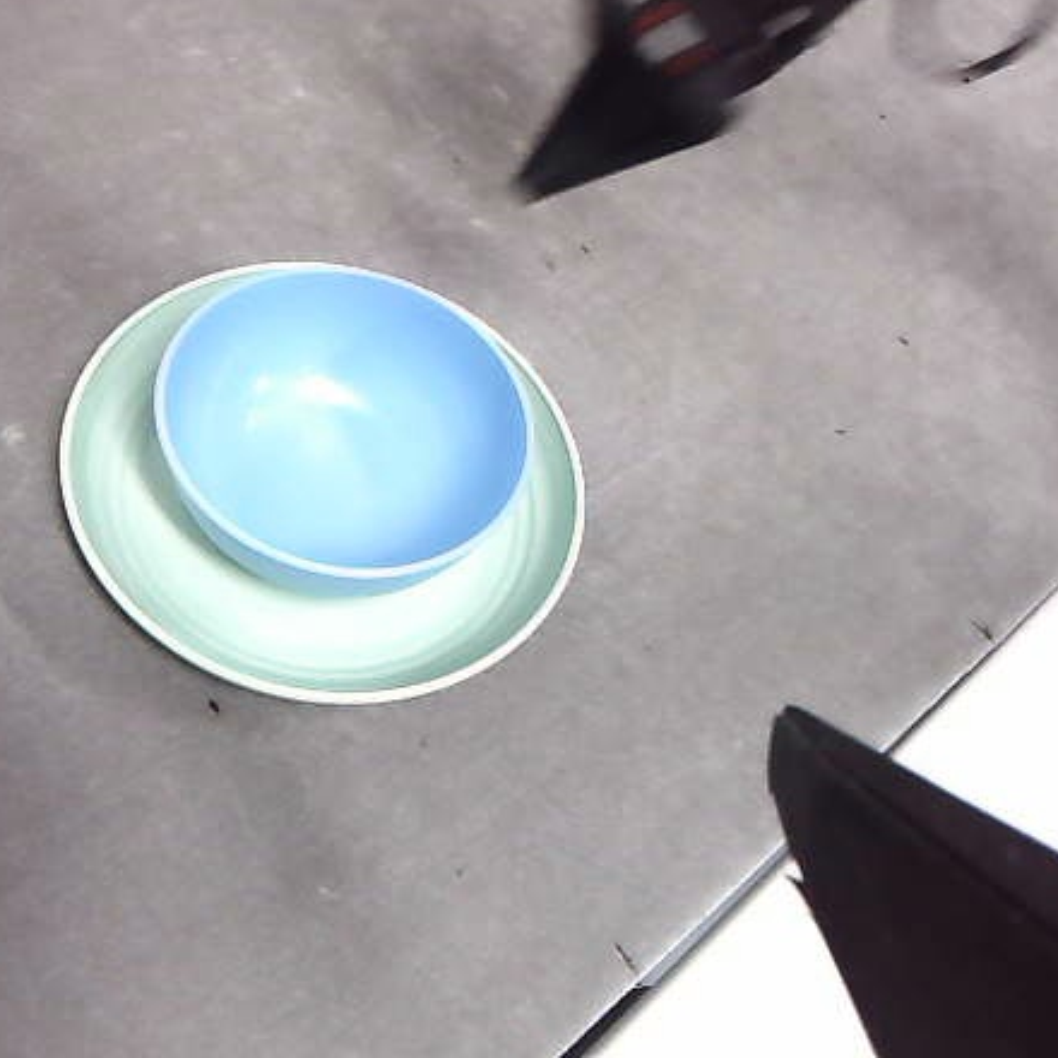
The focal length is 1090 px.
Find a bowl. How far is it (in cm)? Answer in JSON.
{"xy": [342, 424], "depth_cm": 44.7}
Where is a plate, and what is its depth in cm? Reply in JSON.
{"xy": [304, 648], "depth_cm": 39.0}
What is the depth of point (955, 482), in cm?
49.7
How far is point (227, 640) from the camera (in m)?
0.38
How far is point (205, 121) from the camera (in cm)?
54.1
